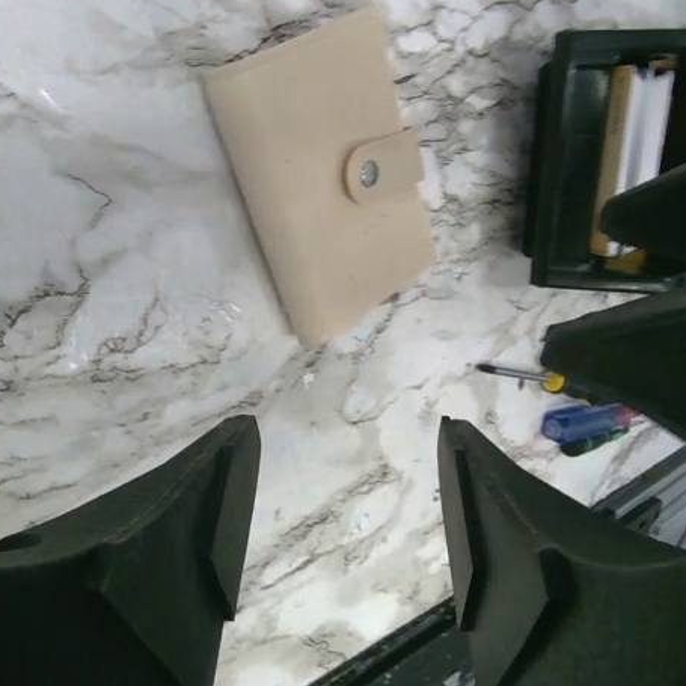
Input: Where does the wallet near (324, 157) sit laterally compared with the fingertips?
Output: left: 1.1 centimeters
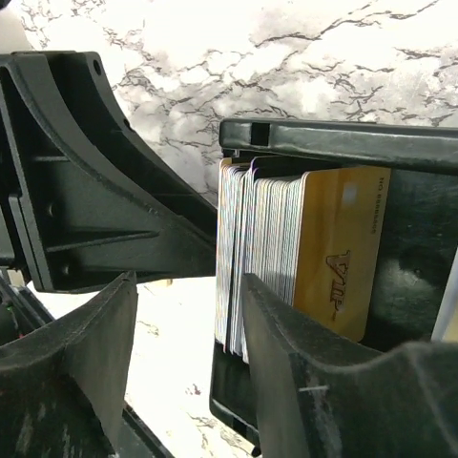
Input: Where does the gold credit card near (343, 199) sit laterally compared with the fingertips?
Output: right: 5.8 centimeters
